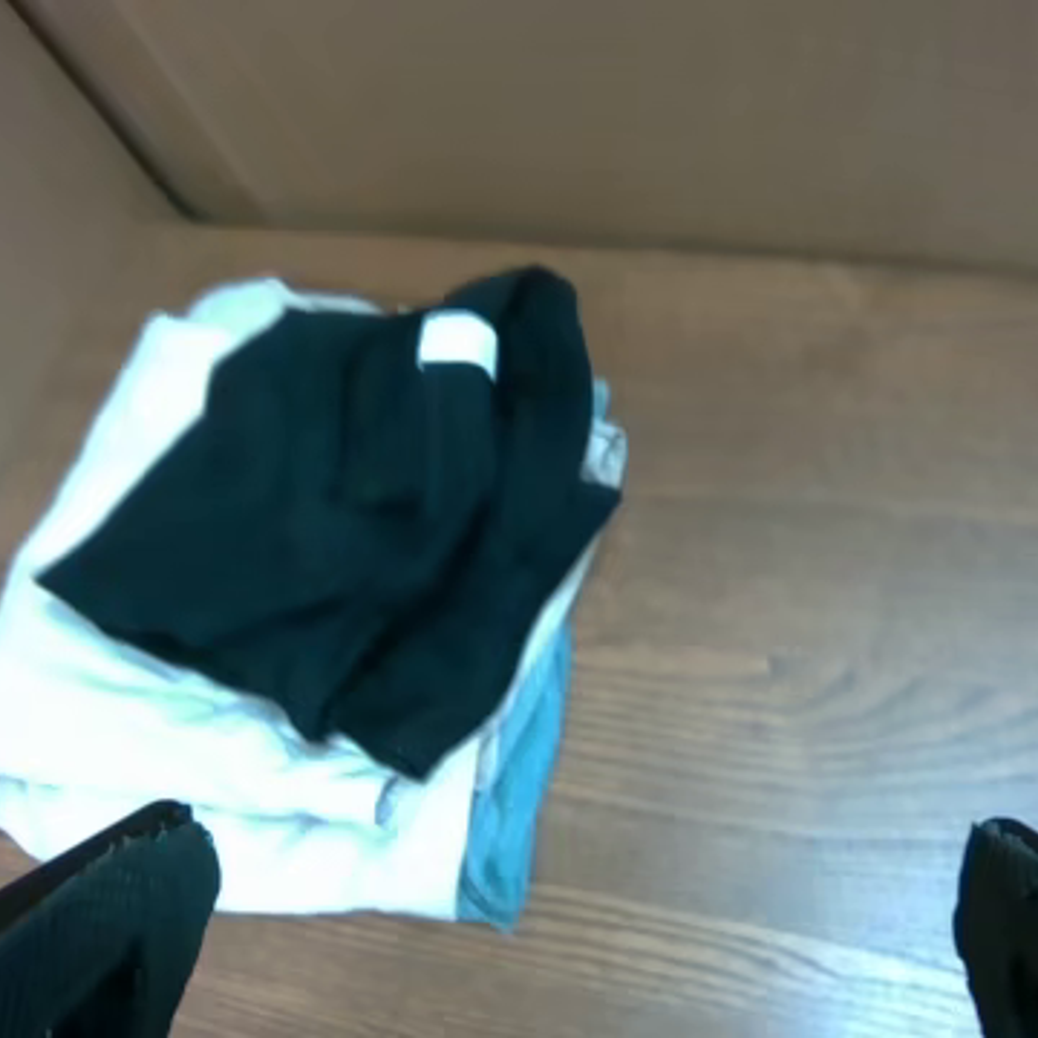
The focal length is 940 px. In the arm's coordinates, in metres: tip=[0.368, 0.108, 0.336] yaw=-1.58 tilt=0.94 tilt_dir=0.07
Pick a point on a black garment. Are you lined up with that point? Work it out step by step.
Black garment: at (330, 560)
Where the gripper would land if it went straight down: (669, 973)
Error right in the picture: about -0.112 m
Error up in the picture: about 0.128 m
Picture right, in the arm's axes = (cos(yaw), sin(yaw)) = (cos(-1.58), sin(-1.58)) = (-0.009, -1.000)
Picture up, in the arm's axes = (-sin(yaw), cos(yaw)) = (1.000, -0.009)
Move = error right * picture right + error up * picture up = -0.112 * (-0.009, -1.000) + 0.128 * (1.000, -0.009) = (0.129, 0.111) m
New position = tip + move = (0.368, 0.108) + (0.129, 0.111) = (0.497, 0.219) m
Distance to move = sqrt(0.129^2 + 0.111^2) = 0.170 m
Lined up (within 0.02 m)? 0.170 >= 0.02, so no
